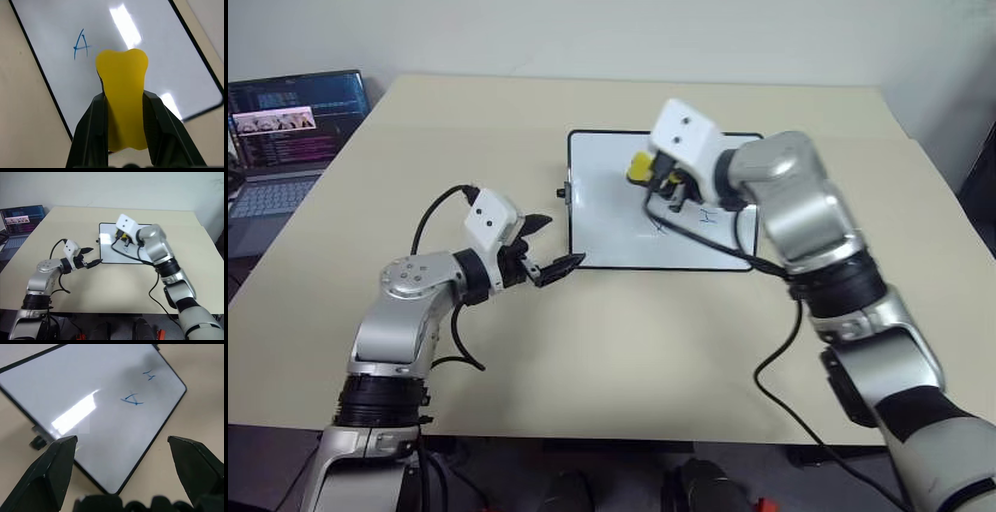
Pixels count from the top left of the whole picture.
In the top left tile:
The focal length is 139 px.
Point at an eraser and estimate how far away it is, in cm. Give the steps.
Pixel: (121, 66)
Opposite edges: (121, 51), (125, 148)
Size in the image = √((125 − 121)² + (148 − 51)²) = 97 px
Actual size ≈ 6.3 cm
Distance = focal length × actual size ÷ size in the image = 139 × 6.3 ÷ 97 = 9.0 cm
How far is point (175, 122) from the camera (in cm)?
6.6
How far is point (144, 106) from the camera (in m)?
0.08
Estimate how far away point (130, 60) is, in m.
0.09
